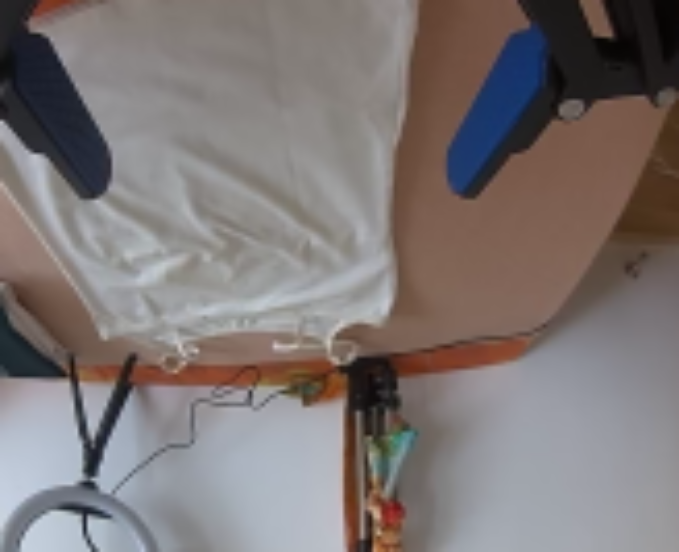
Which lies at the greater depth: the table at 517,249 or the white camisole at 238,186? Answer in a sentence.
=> The more distant is the table.
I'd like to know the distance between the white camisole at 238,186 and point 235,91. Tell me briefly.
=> About 84 millimeters, straight-line.
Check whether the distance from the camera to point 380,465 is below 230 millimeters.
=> No.
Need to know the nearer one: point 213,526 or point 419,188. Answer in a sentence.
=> That would be point 419,188.
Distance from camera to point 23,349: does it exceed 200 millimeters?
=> Yes.
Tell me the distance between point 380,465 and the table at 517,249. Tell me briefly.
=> Roughly 326 millimeters in a straight line.
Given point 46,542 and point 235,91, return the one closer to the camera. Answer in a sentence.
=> Point 235,91 sits closer.
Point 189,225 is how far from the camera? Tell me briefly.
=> Around 338 millimeters.
